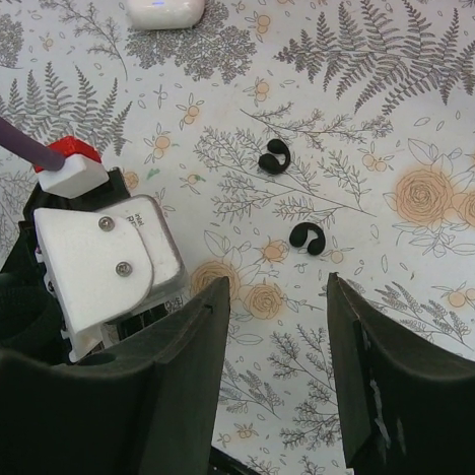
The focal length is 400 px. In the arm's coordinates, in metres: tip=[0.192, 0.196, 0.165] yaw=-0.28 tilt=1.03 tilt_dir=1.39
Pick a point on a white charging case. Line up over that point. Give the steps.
White charging case: pixel (165, 6)
Where the gripper would land: (317, 292)
Error right in the picture ≈ -0.118 m
Error up in the picture ≈ 0.232 m
Picture right, in the arm's axes = (cos(yaw), sin(yaw)) = (cos(-0.28), sin(-0.28)) = (0.961, -0.276)
Picture up, in the arm's axes = (-sin(yaw), cos(yaw)) = (0.276, 0.961)
Move = error right * picture right + error up * picture up = -0.118 * (0.961, -0.276) + 0.232 * (0.276, 0.961) = (-0.049, 0.256) m
Target = tip + move = (0.192, 0.196) + (-0.049, 0.256) = (0.143, 0.452) m
Distance to move = sqrt((-0.049)^2 + 0.256^2) = 0.261 m
Lined up before moving (within 0.02 m)? 0.261 >= 0.02, so no
